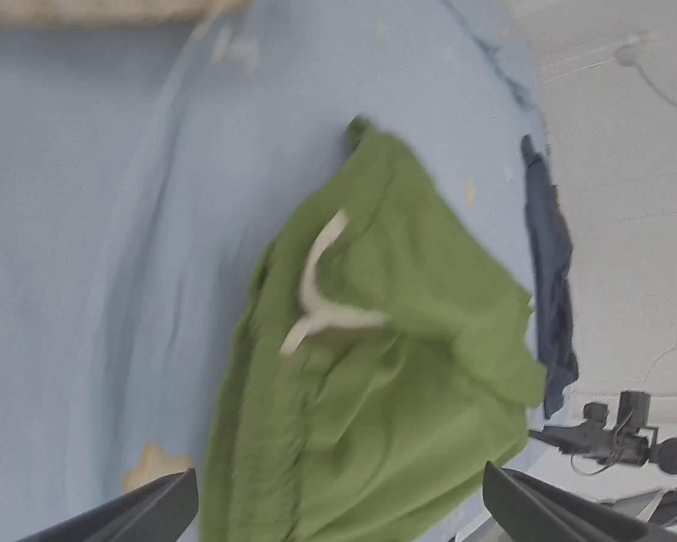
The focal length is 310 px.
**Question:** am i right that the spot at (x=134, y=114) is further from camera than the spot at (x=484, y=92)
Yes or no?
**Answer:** No

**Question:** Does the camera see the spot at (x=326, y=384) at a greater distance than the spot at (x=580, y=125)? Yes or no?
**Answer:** No

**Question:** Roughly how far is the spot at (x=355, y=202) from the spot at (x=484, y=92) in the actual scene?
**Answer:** I get 0.555 m.

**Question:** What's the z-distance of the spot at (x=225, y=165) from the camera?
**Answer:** Its depth is about 0.165 m.

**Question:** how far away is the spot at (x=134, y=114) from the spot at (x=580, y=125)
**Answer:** Best guess: 1.362 m.

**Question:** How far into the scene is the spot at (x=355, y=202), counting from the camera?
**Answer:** I'd say 0.174 m.

